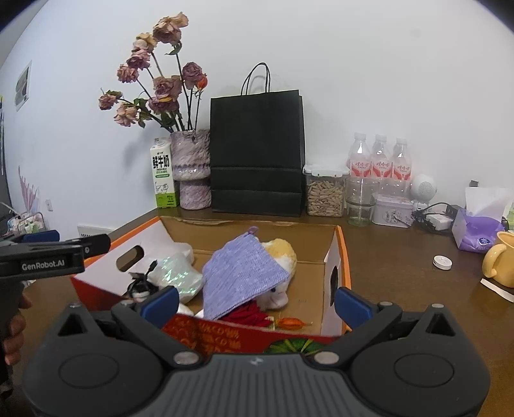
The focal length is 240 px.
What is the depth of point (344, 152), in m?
0.635
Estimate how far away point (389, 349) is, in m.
0.054
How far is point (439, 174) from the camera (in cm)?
55.9
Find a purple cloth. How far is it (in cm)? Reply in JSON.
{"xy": [244, 273], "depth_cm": 25.6}
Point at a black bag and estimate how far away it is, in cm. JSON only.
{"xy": [257, 154], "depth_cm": 59.9}
